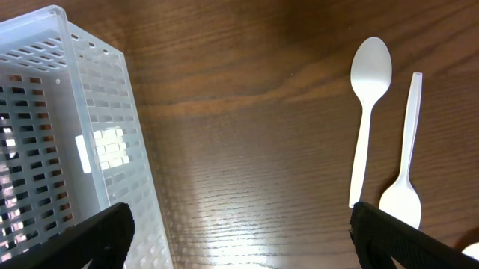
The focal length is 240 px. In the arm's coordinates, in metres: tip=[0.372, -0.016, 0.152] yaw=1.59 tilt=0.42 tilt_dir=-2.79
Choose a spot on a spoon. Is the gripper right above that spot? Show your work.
Spoon: pixel (371, 67)
Spot straight below the gripper: (260, 161)
Error right in the picture ~ 0.106 m
Error up in the picture ~ 0.094 m
Picture right, in the arm's axes = (cos(yaw), sin(yaw)) = (cos(1.59), sin(1.59)) = (-0.019, 1.000)
Picture up, in the arm's axes = (-sin(yaw), cos(yaw)) = (-1.000, -0.019)
Move = error right * picture right + error up * picture up = 0.106 * (-0.019, 1.000) + 0.094 * (-1.000, -0.019) = (-0.096, 0.104) m
New position = tip + move = (0.372, -0.016) + (-0.096, 0.104) = (0.276, 0.088) m
Length of the move = sqrt((-0.096)**2 + 0.104**2) = 0.142 m
Lined up (within 0.02 m)? 0.142 >= 0.02, so no
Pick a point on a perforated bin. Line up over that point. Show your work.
Perforated bin: pixel (75, 170)
Spot straight below the gripper: (260, 161)
Error right in the picture ~ -0.218 m
Error up in the picture ~ -0.018 m
Picture right, in the arm's axes = (cos(yaw), sin(yaw)) = (cos(1.59), sin(1.59)) = (-0.019, 1.000)
Picture up, in the arm's axes = (-sin(yaw), cos(yaw)) = (-1.000, -0.019)
Move = error right * picture right + error up * picture up = -0.218 * (-0.019, 1.000) + (-0.018) * (-1.000, -0.019) = (0.022, -0.218) m
New position = tip + move = (0.372, -0.016) + (0.022, -0.218) = (0.394, -0.234) m
Length of the move = sqrt(0.022**2 + (-0.218)**2) = 0.219 m
Lined up before moving (within 0.02 m)? 0.219 >= 0.02, so no
